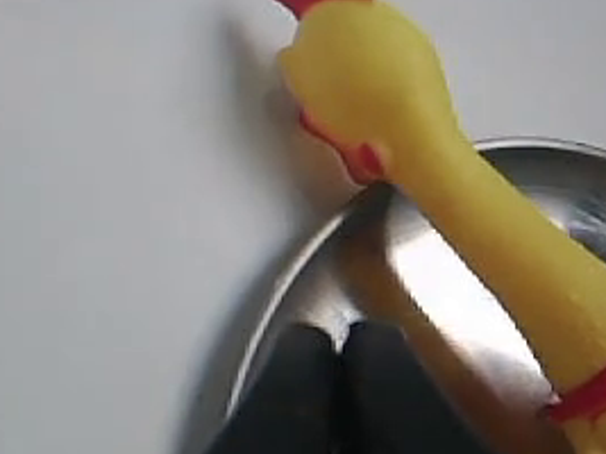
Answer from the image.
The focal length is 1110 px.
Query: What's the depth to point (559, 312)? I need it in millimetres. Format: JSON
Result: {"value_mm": 279}
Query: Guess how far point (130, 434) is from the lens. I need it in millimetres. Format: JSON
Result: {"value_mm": 351}
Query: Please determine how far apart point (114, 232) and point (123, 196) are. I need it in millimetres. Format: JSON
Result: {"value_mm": 13}
